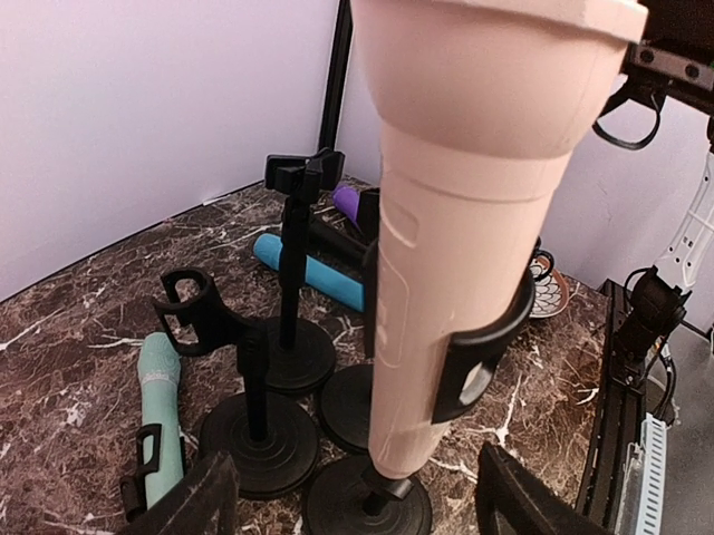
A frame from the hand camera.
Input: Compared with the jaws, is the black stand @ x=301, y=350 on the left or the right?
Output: Confirmed: left.
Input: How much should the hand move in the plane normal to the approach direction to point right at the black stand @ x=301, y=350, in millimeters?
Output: To center the black stand @ x=301, y=350 on the tool axis, the gripper moves 53 mm left and 157 mm down.
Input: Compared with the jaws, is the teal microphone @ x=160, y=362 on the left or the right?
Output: Confirmed: left.
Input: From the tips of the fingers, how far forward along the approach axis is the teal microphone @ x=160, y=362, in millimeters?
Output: The teal microphone @ x=160, y=362: 202 mm.
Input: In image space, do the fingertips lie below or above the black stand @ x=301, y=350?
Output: In the photo, the fingertips are below the black stand @ x=301, y=350.
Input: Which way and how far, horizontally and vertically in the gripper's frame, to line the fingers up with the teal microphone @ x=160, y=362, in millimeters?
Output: Move the gripper 183 mm left and 128 mm down.
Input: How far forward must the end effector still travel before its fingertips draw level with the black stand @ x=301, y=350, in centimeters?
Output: It's 27.2 cm.
